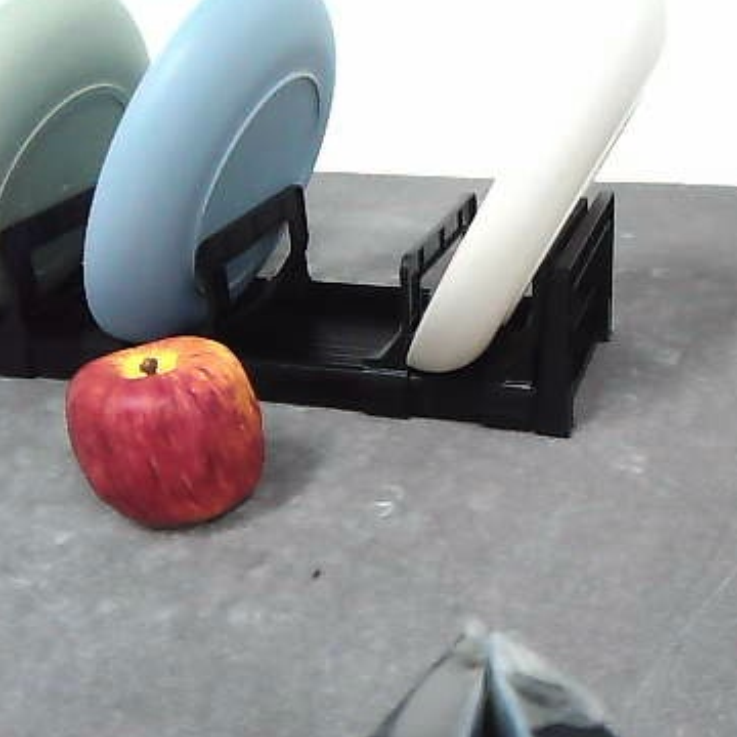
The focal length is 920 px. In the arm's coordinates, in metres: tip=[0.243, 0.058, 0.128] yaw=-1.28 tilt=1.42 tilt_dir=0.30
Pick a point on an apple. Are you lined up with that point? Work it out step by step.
Apple: at (166, 418)
Going straight down, the gripper lands: below the image
Gap right in the image ≈ -0.118 m
Gap up in the image ≈ 0.199 m
Image right, in the arm's axes = (cos(yaw), sin(yaw)) = (cos(-1.28), sin(-1.28)) = (0.287, -0.958)
Image up, in the arm's axes = (-sin(yaw), cos(yaw)) = (0.958, 0.287)
Move = gap right * image right + gap up * image up = -0.118 * (0.287, -0.958) + 0.199 * (0.958, 0.287) = (0.157, 0.170) m
Target = tip + move = (0.243, 0.058) + (0.157, 0.170) = (0.400, 0.228) m
Length of the move = sqrt(0.157^2 + 0.170^2) = 0.231 m
Lined up (within 0.02 m)? 0.231 >= 0.02, so no
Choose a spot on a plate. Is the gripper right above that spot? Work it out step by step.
Plate: at (7, 136)
Going straight down, the gripper lands: below the image
Gap right in the image ≈ -0.219 m
Gap up in the image ≈ 0.334 m
Image right, in the arm's axes = (cos(yaw), sin(yaw)) = (cos(-1.28), sin(-1.28)) = (0.287, -0.958)
Image up, in the arm's axes = (-sin(yaw), cos(yaw)) = (0.958, 0.287)
Move = gap right * image right + gap up * image up = -0.219 * (0.287, -0.958) + 0.334 * (0.958, 0.287) = (0.257, 0.306) m
Target = tip + move = (0.243, 0.058) + (0.257, 0.306) = (0.500, 0.364) m
Length of the move = sqrt(0.257^2 + 0.306^2) = 0.400 m
Lined up (within 0.02 m)? 0.400 >= 0.02, so no
